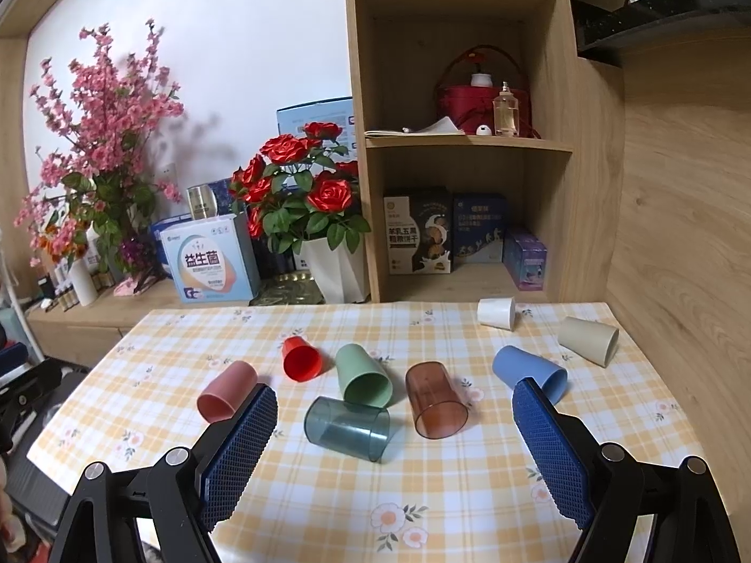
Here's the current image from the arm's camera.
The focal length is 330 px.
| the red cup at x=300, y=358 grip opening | 6.6 centimeters |
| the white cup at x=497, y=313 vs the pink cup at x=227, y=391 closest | the pink cup |
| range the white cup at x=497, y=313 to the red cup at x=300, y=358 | 36.7 centimeters |
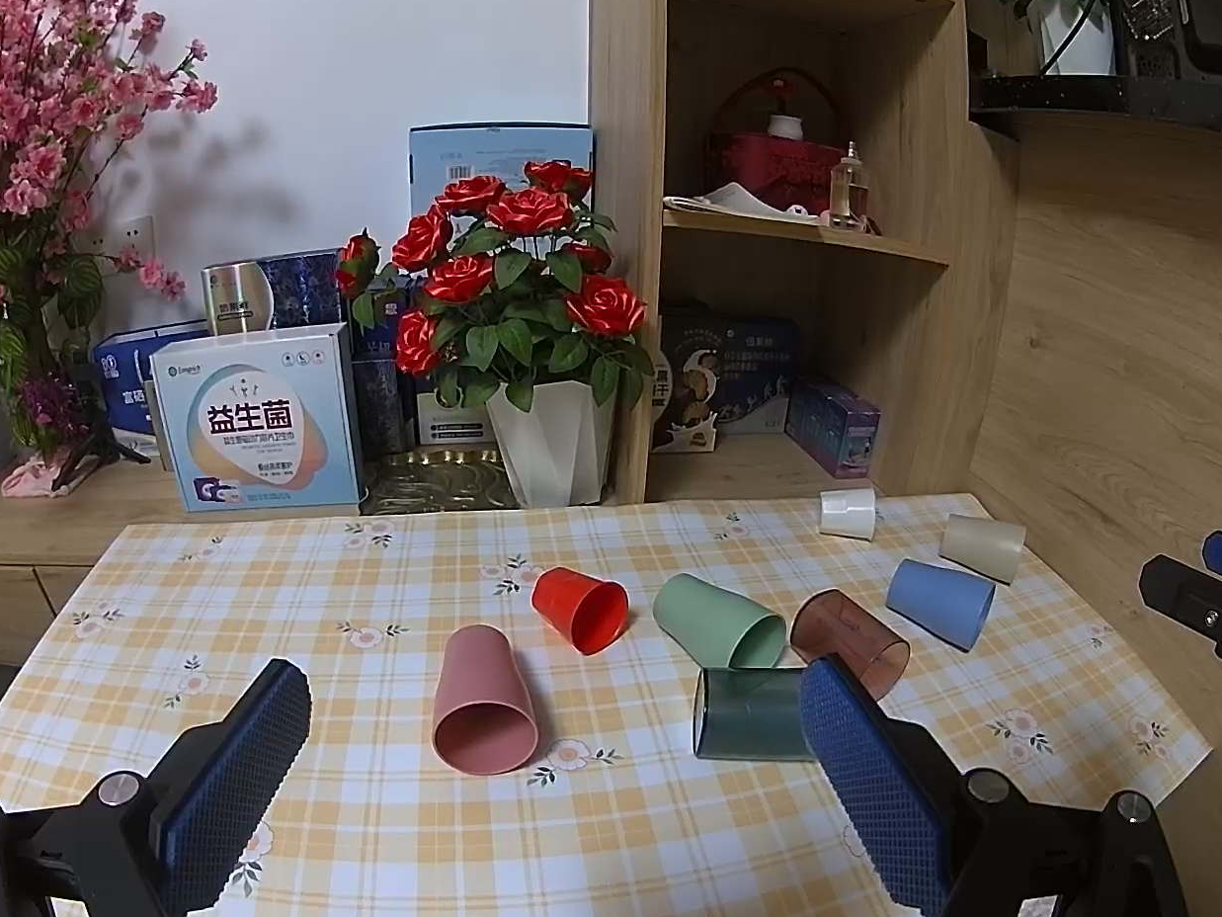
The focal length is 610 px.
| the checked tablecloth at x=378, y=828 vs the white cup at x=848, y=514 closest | the checked tablecloth |
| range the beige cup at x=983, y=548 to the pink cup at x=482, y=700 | 60.3 centimeters |
